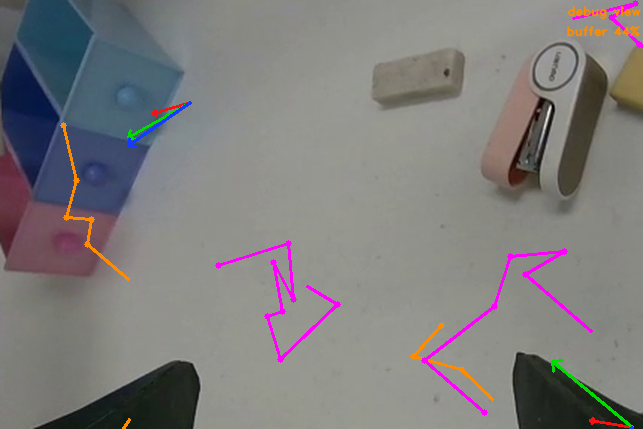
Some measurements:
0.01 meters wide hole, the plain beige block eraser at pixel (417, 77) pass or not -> no
